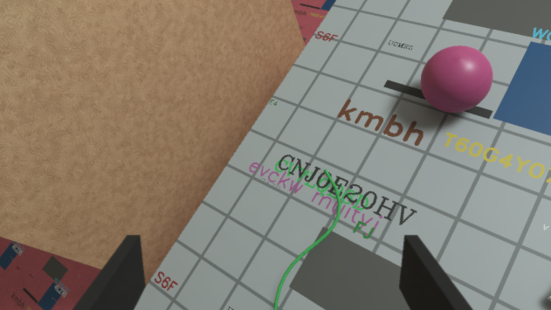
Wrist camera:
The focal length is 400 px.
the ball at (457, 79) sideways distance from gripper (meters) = right: 0.16
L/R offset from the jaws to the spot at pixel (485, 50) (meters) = right: 0.22
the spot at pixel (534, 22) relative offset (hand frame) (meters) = right: 0.26, then up: 0.07, then forward: 0.34
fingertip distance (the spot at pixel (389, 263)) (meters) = 0.27
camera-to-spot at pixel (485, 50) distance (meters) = 0.41
